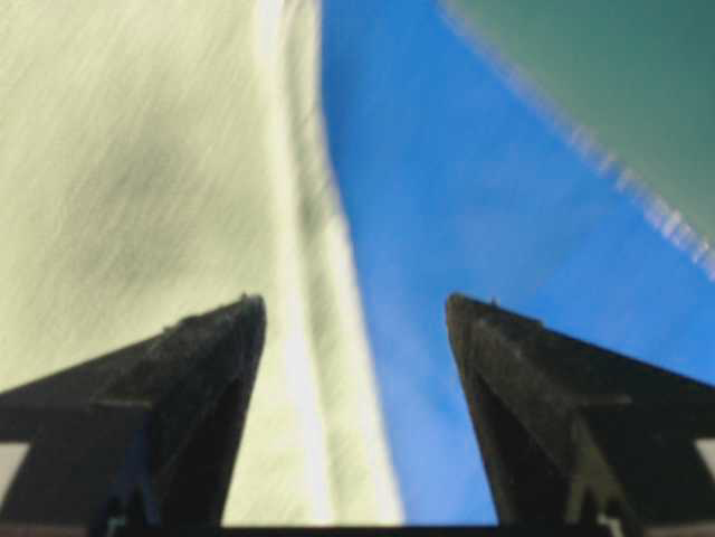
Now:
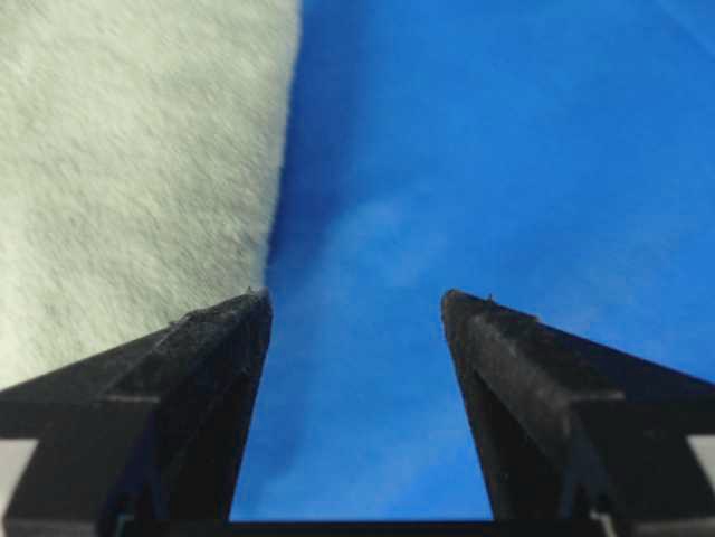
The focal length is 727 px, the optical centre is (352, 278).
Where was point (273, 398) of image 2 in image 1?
out of view
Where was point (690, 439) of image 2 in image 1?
on the gripper
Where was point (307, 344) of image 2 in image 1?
out of view
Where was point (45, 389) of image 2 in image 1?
on the gripper
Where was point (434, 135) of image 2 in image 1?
hidden
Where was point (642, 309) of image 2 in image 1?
out of view
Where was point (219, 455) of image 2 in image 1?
on the gripper
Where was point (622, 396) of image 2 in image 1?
on the gripper
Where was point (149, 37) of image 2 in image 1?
out of view
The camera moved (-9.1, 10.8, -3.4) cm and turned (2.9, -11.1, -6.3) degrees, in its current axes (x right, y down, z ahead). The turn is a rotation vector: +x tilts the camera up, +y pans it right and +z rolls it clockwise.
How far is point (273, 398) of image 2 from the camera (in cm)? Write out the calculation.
In image 1: out of view, so can't triangulate
Depth by eye ≈ 30.0 cm
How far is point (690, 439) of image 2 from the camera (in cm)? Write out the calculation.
In image 1: it moves with the camera, so can't triangulate
Depth by eye ≈ 7.9 cm
